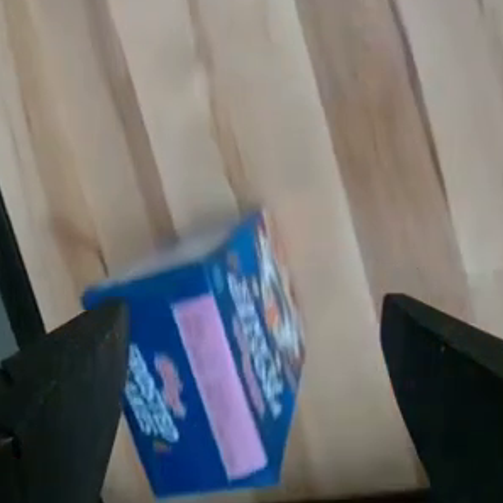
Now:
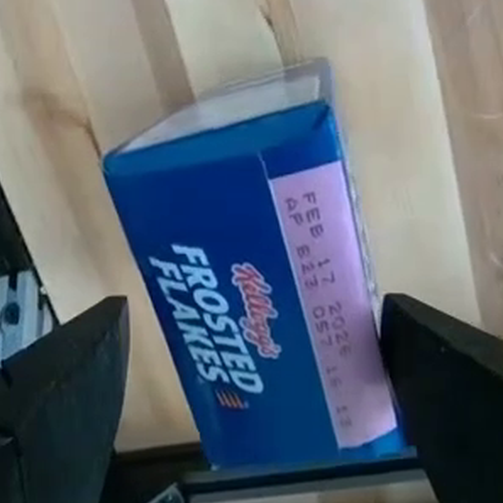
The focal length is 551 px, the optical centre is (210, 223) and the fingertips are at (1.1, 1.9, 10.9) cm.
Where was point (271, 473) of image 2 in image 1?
out of view
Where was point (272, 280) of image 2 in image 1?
[178, 367]
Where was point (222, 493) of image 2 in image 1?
out of view
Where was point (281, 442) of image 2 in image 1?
[192, 476]
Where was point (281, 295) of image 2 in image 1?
[184, 376]
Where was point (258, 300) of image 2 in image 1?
[171, 379]
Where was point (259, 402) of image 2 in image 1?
[177, 448]
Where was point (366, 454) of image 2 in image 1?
[247, 486]
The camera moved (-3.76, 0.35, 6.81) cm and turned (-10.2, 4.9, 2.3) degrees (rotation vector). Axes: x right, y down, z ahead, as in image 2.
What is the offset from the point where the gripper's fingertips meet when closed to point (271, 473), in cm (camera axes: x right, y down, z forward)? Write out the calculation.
In image 1: out of view, so can't triangulate
Depth by eye ≈ 25.4 cm
Right of the camera = (x − centre x) × depth / focal length = (271 − 210) × 25.4 / 551 = 2.8 cm
Down from the camera = (y − centre y) × depth / focal length = (473 − 223) × 25.4 / 551 = 11.5 cm
Offset = (right, down, depth) − fingertips = (2.8, 11.5, 25.4) − (1.1, 1.9, 10.9) = (1.7, 9.6, 14.5) cm
Is that point where the fingertips would close? no
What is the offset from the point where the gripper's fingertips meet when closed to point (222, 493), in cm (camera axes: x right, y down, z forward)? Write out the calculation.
In image 1: out of view, so can't triangulate
Depth by eye ≈ 26.1 cm
Right of the camera = (x − centre x) × depth / focal length = (222 − 210) × 26.1 / 551 = 0.6 cm
Down from the camera = (y − centre y) × depth / focal length = (493 − 223) × 26.1 / 551 = 12.8 cm
Offset = (right, down, depth) − fingertips = (0.6, 12.8, 26.1) − (1.1, 1.9, 10.9) = (-0.5, 10.9, 15.2) cm
Is that point where the fingertips would close? no
